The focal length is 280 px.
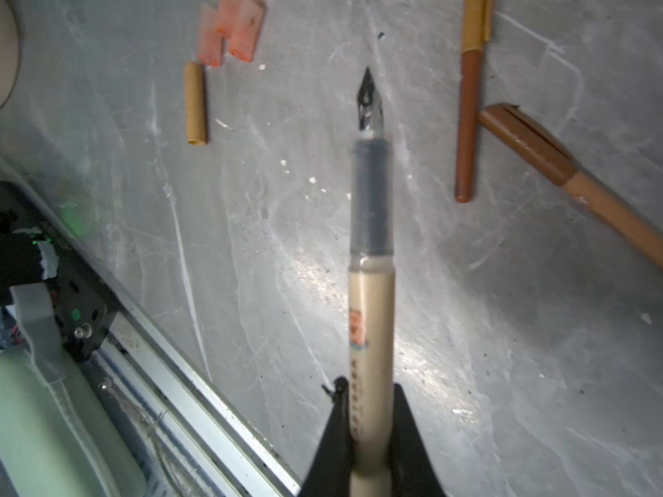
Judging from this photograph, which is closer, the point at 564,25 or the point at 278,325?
the point at 564,25

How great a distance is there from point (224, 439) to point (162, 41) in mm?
318

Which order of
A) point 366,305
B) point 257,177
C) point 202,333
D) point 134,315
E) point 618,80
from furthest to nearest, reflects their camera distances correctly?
1. point 134,315
2. point 202,333
3. point 257,177
4. point 618,80
5. point 366,305

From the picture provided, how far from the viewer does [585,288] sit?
140mm

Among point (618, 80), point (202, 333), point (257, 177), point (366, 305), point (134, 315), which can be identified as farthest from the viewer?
point (134, 315)

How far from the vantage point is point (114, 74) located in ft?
0.912

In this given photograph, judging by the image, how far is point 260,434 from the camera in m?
0.237

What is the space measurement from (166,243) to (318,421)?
0.190m

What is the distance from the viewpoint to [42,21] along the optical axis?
31.2 centimetres

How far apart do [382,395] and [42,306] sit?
0.351 m

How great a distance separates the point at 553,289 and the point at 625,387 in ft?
0.201

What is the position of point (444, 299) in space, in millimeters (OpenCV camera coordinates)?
(73, 30, 172)

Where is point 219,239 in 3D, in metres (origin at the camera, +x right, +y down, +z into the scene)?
(-0.089, -0.008, 0.241)

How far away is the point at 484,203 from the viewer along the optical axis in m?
0.159

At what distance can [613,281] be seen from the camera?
0.135 m

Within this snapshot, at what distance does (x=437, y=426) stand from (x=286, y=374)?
11.3 centimetres

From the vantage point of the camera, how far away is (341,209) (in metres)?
0.196

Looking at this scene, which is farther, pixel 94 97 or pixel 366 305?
pixel 94 97

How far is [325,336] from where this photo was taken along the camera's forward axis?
0.681ft

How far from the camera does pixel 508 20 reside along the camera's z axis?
14.8cm

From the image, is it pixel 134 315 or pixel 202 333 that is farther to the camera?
pixel 134 315

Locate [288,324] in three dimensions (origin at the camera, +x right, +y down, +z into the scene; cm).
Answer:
(-3.1, 5.3, 22.0)

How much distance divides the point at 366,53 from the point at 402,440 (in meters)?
0.203
